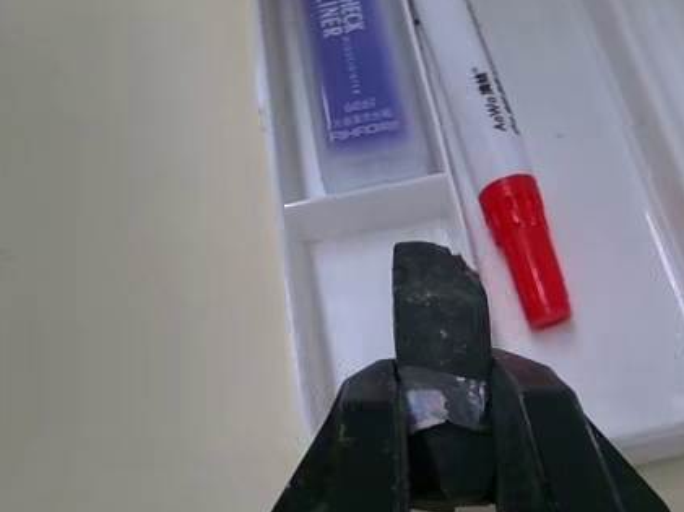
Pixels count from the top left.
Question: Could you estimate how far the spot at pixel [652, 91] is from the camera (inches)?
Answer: 6.1 inches, roughly.

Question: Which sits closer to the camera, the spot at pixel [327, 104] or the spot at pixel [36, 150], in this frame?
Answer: The spot at pixel [327, 104] is in front.

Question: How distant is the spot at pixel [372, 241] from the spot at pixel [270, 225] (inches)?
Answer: roughly 1.1 inches

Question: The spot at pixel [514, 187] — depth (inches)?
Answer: It's 5.7 inches away.

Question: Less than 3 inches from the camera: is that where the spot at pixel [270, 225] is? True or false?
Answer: false

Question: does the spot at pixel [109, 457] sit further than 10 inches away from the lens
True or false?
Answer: false

